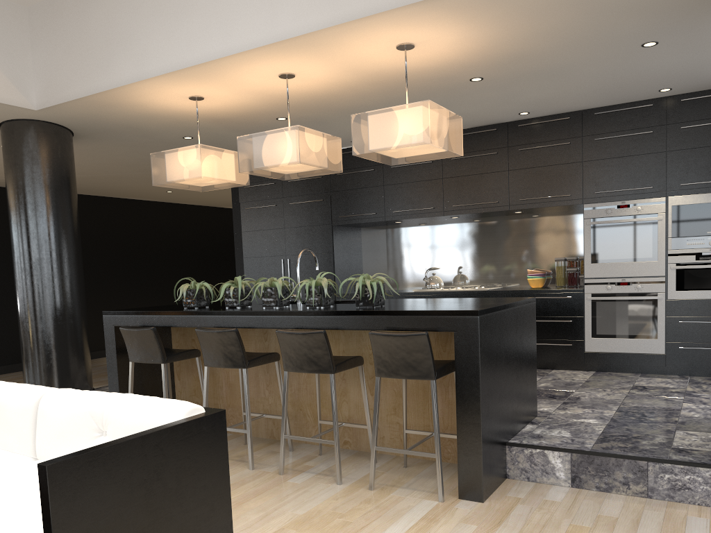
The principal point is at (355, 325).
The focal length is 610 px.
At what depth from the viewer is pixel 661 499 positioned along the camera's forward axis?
3318mm

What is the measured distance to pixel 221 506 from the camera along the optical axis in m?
2.58

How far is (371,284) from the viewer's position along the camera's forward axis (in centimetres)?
390

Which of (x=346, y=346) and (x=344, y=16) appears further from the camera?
(x=346, y=346)

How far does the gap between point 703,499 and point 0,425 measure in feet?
11.9

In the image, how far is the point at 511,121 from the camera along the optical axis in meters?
6.17

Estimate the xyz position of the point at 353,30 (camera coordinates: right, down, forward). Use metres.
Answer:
(-0.01, -1.76, 3.66)

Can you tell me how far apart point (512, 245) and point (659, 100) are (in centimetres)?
208

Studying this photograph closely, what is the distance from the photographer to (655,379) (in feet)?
17.9

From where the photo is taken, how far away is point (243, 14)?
3.90m

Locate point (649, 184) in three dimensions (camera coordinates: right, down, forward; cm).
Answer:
(268, -128, 558)

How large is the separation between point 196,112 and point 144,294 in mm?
6880

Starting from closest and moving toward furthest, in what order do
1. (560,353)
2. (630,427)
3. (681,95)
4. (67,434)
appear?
1. (67,434)
2. (630,427)
3. (681,95)
4. (560,353)

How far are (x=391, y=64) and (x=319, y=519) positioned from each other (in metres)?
3.08

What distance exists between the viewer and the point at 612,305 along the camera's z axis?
5.84 m

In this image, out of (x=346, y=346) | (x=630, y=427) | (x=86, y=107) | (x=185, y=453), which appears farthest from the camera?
(x=86, y=107)

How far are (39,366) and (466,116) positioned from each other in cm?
461

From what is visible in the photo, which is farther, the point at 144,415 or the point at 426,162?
the point at 426,162

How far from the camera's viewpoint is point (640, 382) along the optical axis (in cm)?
540

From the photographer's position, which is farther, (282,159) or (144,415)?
(282,159)

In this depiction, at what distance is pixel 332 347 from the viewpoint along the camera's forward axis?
449 centimetres

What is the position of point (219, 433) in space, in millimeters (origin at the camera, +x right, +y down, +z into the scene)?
(-570, 453, 2563)

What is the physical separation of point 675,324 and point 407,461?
3.08m
